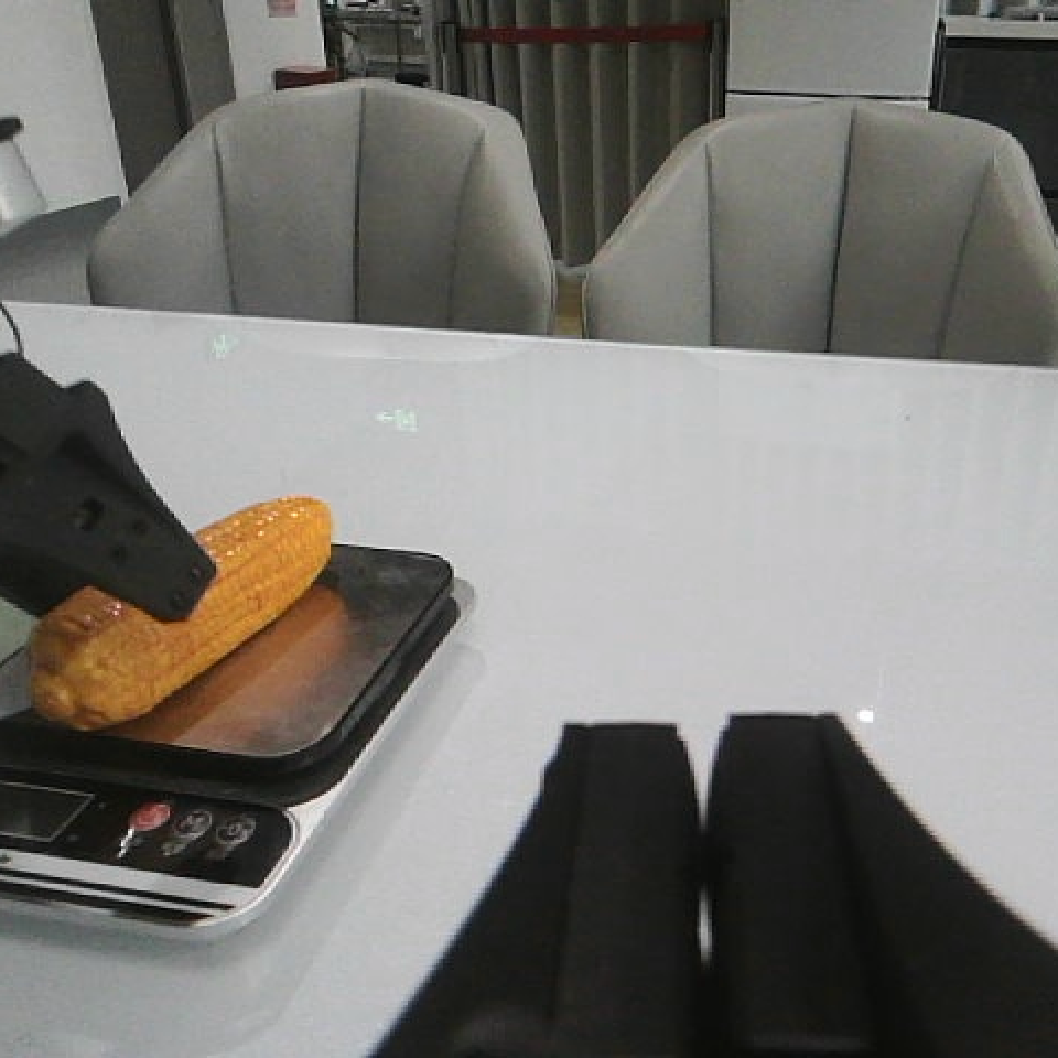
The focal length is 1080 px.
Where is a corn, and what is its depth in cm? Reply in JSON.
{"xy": [106, 662], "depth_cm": 34.6}
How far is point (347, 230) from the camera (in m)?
1.22
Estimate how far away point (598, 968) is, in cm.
7.3
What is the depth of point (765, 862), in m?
0.09
